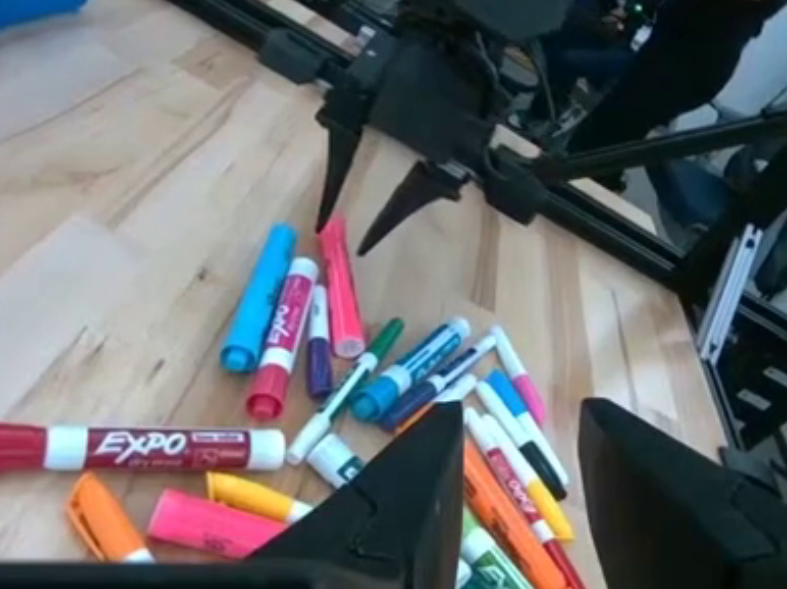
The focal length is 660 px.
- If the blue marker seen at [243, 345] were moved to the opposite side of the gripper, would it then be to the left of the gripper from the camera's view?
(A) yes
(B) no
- (B)
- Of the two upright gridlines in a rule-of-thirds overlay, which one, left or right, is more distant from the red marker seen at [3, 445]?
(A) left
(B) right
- (B)
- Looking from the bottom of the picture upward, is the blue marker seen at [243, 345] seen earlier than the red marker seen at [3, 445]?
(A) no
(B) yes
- (A)
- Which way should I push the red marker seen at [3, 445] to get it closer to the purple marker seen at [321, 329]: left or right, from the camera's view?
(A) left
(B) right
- (B)
